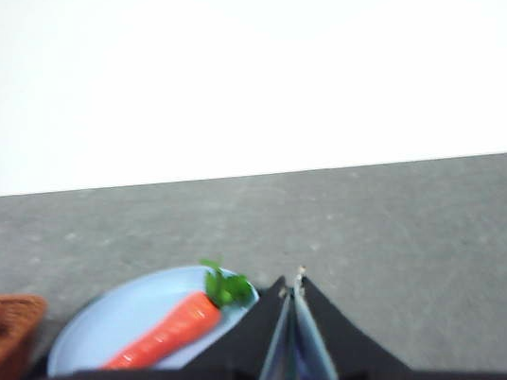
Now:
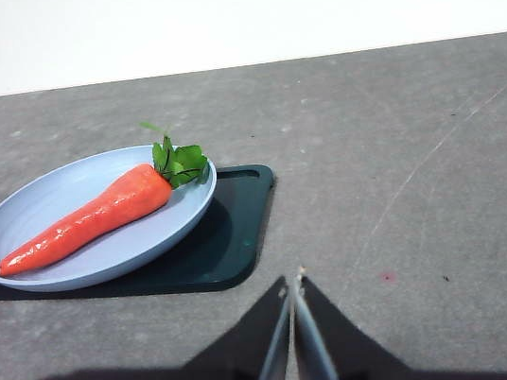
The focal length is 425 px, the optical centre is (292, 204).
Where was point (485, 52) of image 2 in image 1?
[491, 174]
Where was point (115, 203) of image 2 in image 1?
[175, 332]
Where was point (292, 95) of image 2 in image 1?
[319, 210]
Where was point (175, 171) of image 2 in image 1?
[224, 300]
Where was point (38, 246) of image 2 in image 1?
hidden
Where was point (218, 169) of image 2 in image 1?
[259, 292]
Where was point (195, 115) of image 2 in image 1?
[232, 226]
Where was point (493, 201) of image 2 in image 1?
[503, 341]
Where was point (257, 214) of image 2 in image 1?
hidden
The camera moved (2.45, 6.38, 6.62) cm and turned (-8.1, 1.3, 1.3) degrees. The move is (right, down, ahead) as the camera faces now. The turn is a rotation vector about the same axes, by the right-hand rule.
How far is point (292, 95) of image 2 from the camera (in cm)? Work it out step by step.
In image 1: (319, 210)
Lens distortion: small
Corrected for the turn = (319, 210) rotated by (8.1, -1.3, -1.3) degrees = (309, 149)
Shift in y = 149 - 95 = 54 px
Pixels from centre = 149 - 204 = -55 px
Depth = (focal length · move down - pixels from centre · move ahead) / shift = (425 · 6.38 - (-55) · 6.62) / 54 = (2711.5 - (-364.1)) / 54 = 3075.6 / 54 = 57.0 cm
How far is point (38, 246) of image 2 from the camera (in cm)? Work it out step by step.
In image 1: hidden, so can't triangulate
Depth ≈ 31.6 cm
